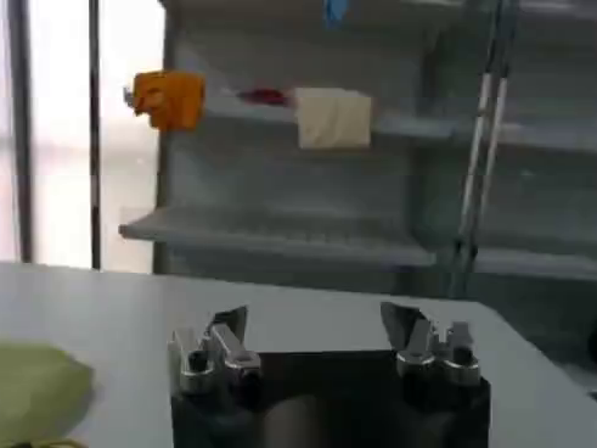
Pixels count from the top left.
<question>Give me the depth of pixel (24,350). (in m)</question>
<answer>0.343 meters</answer>
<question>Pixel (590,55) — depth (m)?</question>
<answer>1.249 meters</answer>
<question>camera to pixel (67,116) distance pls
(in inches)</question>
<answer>66.2 inches</answer>
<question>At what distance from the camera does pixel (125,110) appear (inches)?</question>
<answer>64.6 inches</answer>
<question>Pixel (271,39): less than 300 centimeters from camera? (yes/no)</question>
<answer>yes</answer>
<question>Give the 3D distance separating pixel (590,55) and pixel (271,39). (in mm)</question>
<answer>1032 millimeters</answer>
